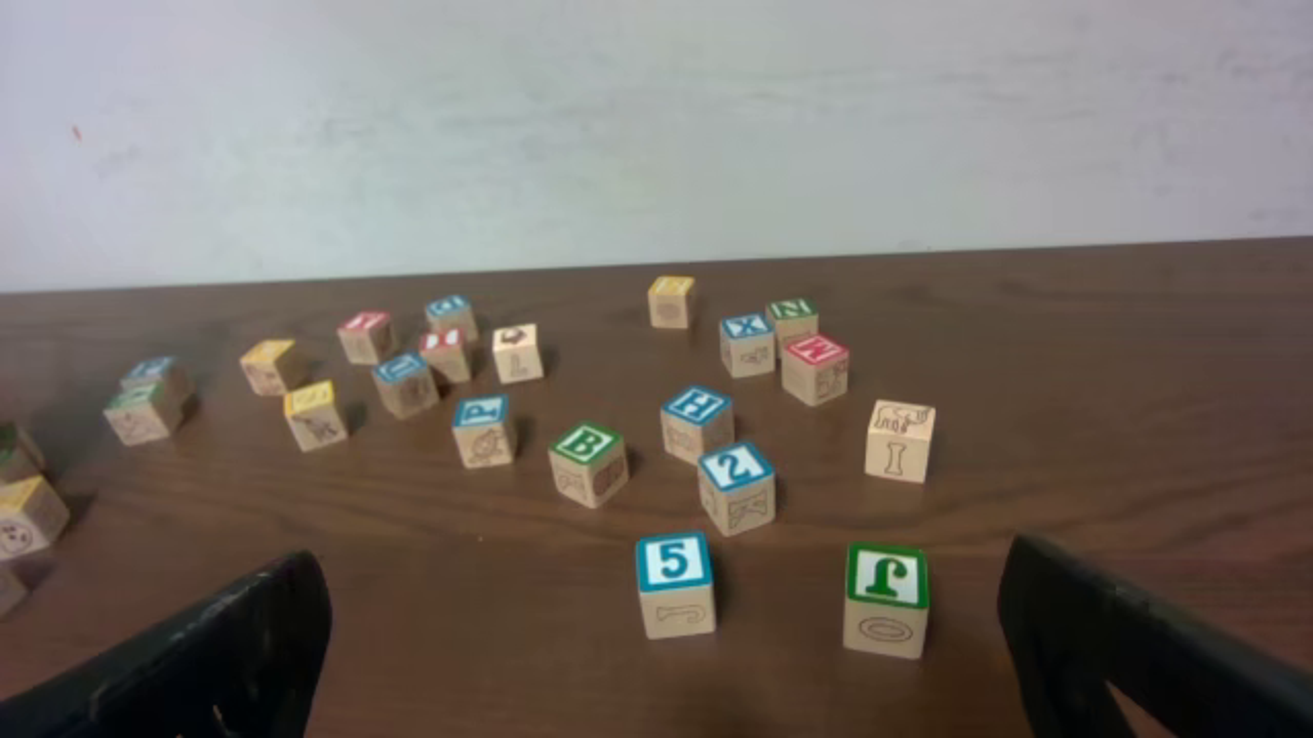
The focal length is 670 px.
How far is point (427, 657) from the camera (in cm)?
28.6
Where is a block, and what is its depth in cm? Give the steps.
Pixel: (887, 583)
Edge pixels: (881, 653), (892, 545)
Size in pixels = sqrt((892 - 881)^2 + (653 - 545)^2) = 109 px
Real size: about 4.2 cm
Distance from the camera = focal length * real size / size in pixels = 670 * 4.2 / 109 = 25.8 cm
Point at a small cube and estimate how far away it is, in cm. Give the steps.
Pixel: (899, 429)
Edge pixels: (893, 479), (905, 404)
Size in pixels = sqrt((905 - 893)^2 + (479 - 404)^2) = 76 px
Real size: about 3.9 cm
Distance from the camera = focal length * real size / size in pixels = 670 * 3.9 / 76 = 34.4 cm
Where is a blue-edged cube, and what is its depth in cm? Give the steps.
Pixel: (481, 421)
Edge pixels: (479, 398), (489, 465)
Size in pixels = sqrt((489 - 479)^2 + (465 - 398)^2) = 68 px
Real size: about 4.0 cm
Distance from the camera = focal length * real size / size in pixels = 670 * 4.0 / 68 = 39.4 cm
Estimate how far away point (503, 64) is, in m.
0.553
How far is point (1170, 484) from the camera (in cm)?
32.0
